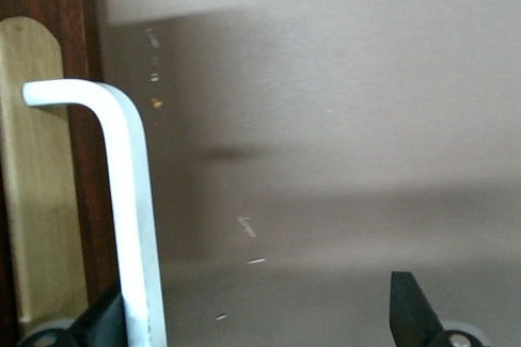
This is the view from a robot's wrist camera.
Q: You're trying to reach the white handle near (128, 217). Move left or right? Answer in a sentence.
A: Measured against the claw, the white handle near (128, 217) lies left.
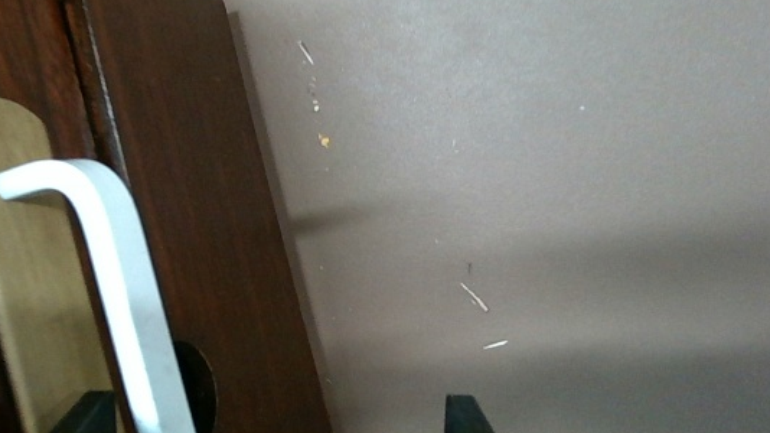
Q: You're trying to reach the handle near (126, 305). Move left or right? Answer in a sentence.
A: Measured against the claw, the handle near (126, 305) lies left.
